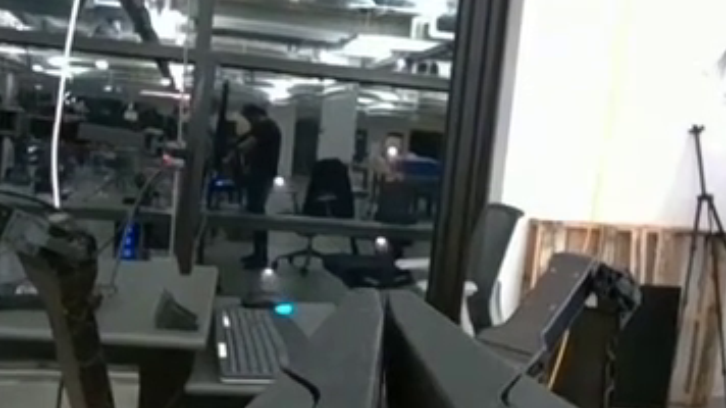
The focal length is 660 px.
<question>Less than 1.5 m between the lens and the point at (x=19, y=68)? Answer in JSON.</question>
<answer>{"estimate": false}</answer>
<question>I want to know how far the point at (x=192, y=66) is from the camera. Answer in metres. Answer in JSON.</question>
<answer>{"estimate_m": 3.46}</answer>
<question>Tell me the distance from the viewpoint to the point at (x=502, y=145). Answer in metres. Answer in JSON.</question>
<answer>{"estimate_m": 3.78}</answer>
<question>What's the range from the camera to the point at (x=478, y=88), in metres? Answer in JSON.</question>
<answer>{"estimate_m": 0.76}</answer>
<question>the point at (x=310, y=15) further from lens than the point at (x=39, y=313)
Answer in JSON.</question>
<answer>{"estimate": true}</answer>
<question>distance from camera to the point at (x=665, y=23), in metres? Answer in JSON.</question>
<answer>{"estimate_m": 3.57}</answer>
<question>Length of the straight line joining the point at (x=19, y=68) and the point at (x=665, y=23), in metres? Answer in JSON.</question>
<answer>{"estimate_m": 3.38}</answer>
